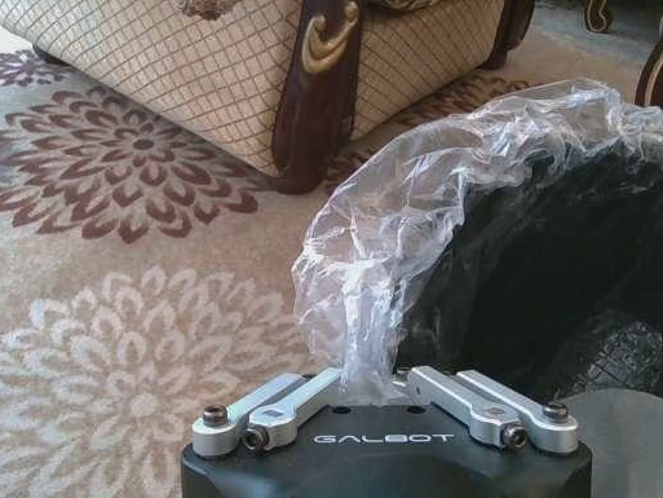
depth at the spot at pixel (423, 113) (millimeters):
1190
greater camera distance (the spot at pixel (299, 16), the spot at pixel (419, 115)):
spot at pixel (419, 115)
the spot at pixel (105, 13) vs the spot at pixel (135, 239) closest:
spot at pixel (135, 239)
the spot at pixel (7, 202) distance from viewpoint (millimeters):
841
the spot at pixel (175, 105)–the spot at pixel (7, 202) distance (millimeters):
315
the spot at pixel (175, 105) distance from viewpoint (millimeters):
888
